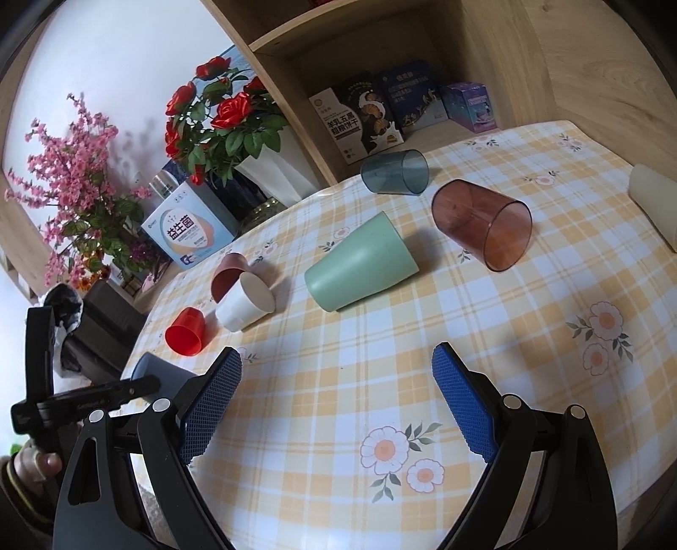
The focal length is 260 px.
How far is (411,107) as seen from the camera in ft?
1.980

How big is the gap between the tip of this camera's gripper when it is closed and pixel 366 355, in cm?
11.7

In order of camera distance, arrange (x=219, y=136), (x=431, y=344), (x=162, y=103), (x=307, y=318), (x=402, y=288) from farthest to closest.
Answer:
(x=162, y=103) → (x=219, y=136) → (x=307, y=318) → (x=402, y=288) → (x=431, y=344)

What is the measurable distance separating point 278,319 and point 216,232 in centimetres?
51.3

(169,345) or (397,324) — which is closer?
(397,324)

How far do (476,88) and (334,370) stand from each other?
0.631m

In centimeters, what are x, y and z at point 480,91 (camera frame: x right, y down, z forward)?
(33.1, -43.1, 40.4)

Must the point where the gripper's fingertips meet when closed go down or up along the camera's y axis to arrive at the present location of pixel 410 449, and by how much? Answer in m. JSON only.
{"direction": "down", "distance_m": 0.088}

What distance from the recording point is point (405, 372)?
20.7cm

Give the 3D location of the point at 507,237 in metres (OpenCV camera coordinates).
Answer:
(0.162, -0.041, 0.204)

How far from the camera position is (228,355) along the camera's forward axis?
0.104 m

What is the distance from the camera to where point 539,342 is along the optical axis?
156 mm

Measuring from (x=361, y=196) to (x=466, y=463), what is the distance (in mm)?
428

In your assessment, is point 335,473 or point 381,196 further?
point 381,196

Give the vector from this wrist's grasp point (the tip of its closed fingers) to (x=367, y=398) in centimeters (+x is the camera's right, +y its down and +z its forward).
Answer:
(2.7, 6.3, 7.7)

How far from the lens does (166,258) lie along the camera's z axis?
104.8 centimetres

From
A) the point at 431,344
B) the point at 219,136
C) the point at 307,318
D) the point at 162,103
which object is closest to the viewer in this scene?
the point at 431,344

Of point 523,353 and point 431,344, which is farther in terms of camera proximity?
point 431,344

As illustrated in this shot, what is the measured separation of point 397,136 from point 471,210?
521 millimetres

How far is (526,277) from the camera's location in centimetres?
19.8

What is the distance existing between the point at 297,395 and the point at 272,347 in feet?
0.270

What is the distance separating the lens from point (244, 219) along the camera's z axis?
808 millimetres

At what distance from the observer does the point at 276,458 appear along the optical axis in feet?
0.659

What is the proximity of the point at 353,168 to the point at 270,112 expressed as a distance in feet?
0.976

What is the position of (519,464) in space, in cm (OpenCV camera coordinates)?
(5.0, 4.9, 4.4)

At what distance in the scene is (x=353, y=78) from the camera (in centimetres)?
51.9

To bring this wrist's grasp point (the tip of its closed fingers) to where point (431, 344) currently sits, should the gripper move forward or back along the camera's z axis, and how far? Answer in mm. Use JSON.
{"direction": "forward", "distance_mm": 82}
